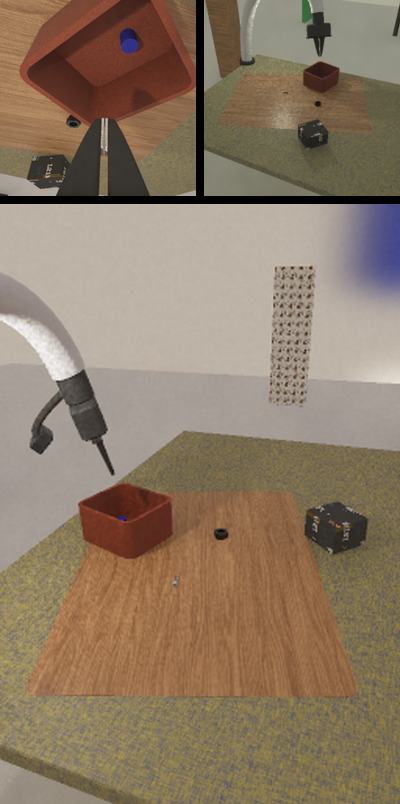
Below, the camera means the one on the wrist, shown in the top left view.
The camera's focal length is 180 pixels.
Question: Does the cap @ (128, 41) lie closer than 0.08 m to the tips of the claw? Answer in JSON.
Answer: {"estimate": false}

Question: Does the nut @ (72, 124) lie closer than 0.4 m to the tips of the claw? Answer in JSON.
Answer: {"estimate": true}

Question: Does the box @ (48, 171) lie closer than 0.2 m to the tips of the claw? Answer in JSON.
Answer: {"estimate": false}

